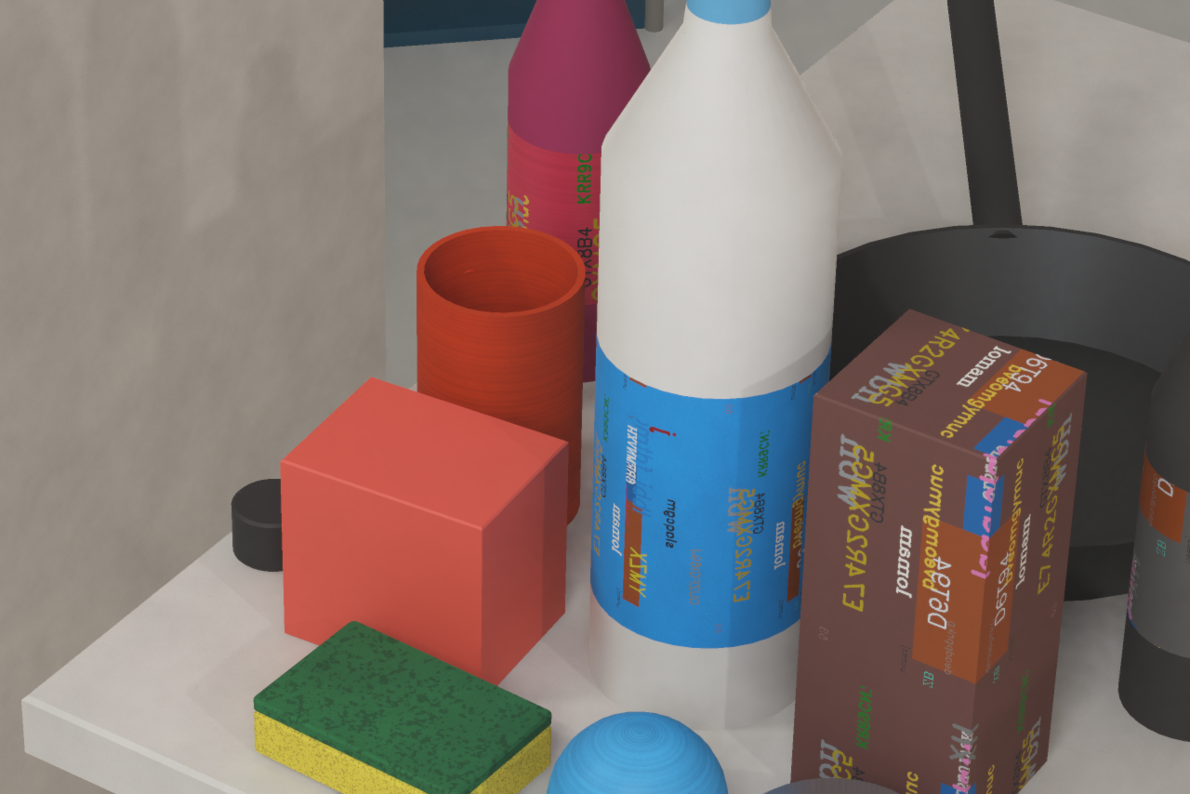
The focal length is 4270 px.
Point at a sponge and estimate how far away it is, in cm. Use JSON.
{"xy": [398, 721], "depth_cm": 160.5}
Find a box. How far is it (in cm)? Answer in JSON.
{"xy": [426, 529], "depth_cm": 162.4}
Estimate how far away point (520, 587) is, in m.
1.658
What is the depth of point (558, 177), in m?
1.787
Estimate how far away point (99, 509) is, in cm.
232.8
